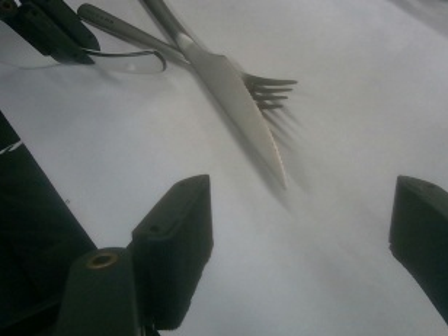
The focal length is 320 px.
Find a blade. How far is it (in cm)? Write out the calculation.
Pixel: (214, 69)
Endpoints: (227, 114), (251, 98)
Size in pixels = sqrt((251 - 227)^2 + (114 - 98)^2) = 29 px
Physical size ≈ 1.7 cm
Depth = focal length * physical size / size in pixels = 320 * 1.7 / 29 = 18.8 cm
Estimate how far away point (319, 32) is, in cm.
20.8
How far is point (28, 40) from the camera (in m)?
0.185
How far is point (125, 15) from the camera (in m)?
0.234
